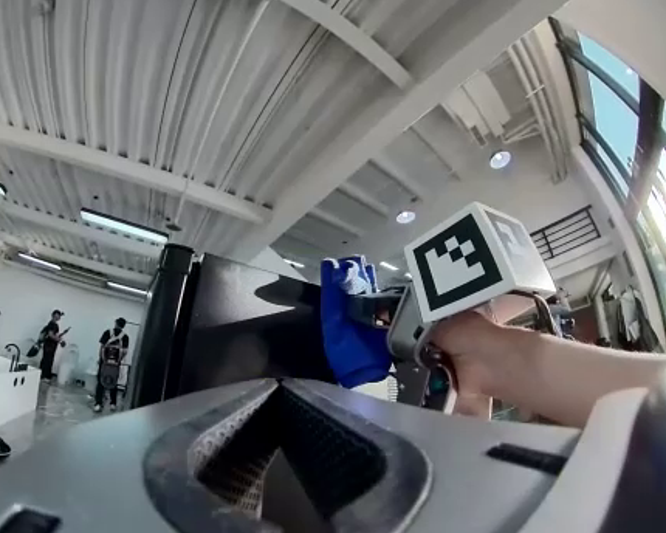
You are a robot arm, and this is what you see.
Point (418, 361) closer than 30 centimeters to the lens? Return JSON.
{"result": true}
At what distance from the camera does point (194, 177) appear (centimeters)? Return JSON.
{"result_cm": 207.1}
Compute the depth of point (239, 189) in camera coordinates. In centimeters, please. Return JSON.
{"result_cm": 234.7}
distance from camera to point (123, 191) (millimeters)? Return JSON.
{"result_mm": 2011}
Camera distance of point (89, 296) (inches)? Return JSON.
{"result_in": 113.6}
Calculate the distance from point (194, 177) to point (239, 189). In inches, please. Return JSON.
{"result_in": 19.9}
